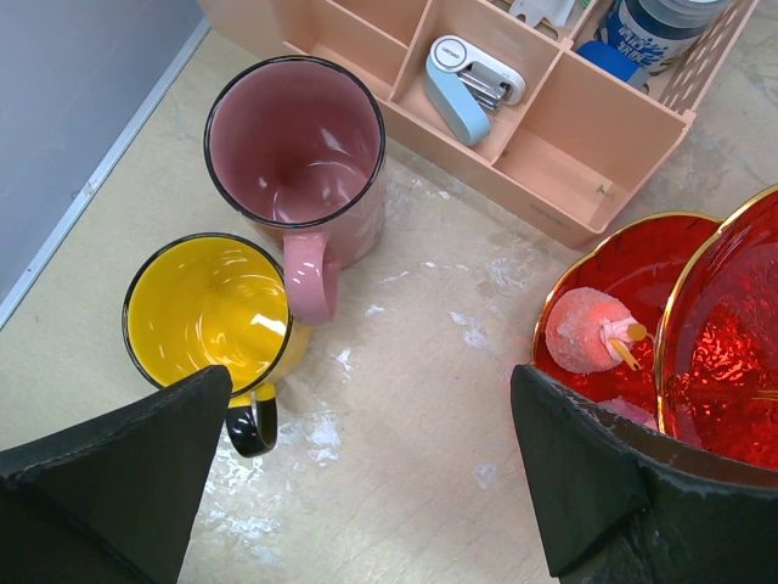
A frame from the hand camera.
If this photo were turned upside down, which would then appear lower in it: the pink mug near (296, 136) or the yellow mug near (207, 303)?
The pink mug
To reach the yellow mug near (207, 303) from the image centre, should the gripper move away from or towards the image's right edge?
Away from
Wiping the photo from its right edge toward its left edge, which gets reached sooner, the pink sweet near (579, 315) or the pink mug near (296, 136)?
The pink sweet
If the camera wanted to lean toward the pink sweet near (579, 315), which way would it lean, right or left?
Right
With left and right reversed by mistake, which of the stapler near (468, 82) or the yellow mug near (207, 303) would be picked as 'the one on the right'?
The yellow mug
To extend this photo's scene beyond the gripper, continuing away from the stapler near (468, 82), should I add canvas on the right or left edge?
Left
